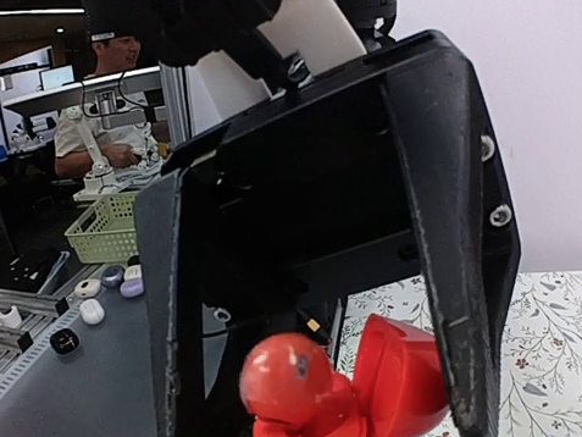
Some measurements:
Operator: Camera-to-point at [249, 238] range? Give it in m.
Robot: Around 0.136 m
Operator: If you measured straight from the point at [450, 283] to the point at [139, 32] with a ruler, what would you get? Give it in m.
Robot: Around 0.089 m
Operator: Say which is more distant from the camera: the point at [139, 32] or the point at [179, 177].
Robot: The point at [179, 177]
